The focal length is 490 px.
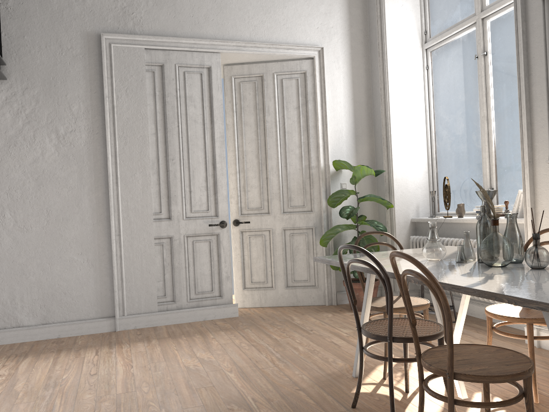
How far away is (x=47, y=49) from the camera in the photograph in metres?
4.66

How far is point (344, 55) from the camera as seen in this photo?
223 inches

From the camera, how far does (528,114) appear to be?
3.60m

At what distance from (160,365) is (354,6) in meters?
4.46

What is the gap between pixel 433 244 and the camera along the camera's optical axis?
276 cm

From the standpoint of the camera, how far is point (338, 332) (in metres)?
4.31

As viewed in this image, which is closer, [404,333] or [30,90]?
[404,333]

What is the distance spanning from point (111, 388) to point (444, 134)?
4.13 metres

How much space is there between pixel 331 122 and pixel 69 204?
2935mm

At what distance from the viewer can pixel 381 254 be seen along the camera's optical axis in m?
3.27

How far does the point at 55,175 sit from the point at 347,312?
10.6 feet

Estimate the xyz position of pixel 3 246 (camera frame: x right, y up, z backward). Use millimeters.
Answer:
(-2517, -376, -4498)

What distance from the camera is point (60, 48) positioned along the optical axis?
4.69m

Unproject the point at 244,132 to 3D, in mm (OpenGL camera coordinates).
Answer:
(-348, 848, -5625)

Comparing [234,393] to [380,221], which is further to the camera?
[380,221]

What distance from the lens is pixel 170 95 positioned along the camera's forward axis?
5.03 metres

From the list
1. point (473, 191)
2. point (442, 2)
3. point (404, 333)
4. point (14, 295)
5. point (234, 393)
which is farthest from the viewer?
point (442, 2)

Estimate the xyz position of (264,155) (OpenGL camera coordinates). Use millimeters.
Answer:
(-120, 580, -5602)

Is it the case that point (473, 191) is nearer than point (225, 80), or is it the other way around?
point (473, 191)

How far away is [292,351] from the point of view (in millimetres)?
3781

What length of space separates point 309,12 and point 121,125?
8.06 ft

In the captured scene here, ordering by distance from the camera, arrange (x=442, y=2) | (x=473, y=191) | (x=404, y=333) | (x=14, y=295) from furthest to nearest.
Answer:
(x=442, y=2) > (x=473, y=191) > (x=14, y=295) > (x=404, y=333)

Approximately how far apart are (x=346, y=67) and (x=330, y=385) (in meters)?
3.82
